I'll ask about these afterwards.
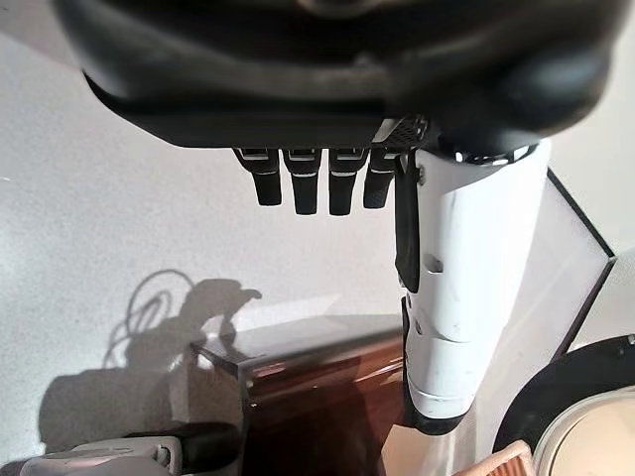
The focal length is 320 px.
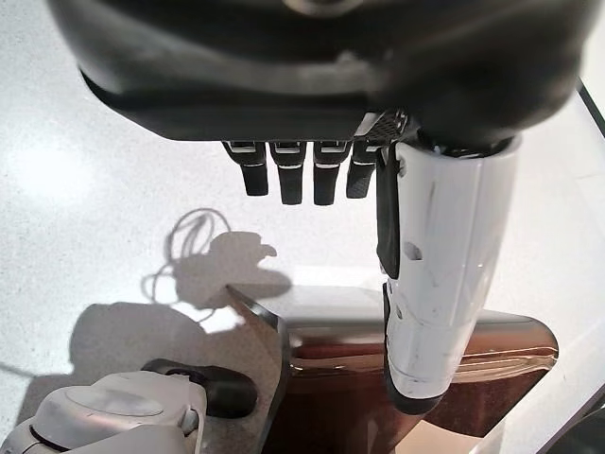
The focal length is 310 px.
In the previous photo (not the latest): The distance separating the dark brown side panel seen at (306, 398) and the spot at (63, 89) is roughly 29.1 inches.
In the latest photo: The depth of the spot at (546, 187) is 37.1 inches.
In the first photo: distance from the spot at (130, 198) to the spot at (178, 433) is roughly 16.0 inches
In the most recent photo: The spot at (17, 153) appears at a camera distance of 18.6 inches.
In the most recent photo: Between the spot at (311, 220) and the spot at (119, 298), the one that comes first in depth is the spot at (119, 298).
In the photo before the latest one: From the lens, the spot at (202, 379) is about 21.0 inches away.
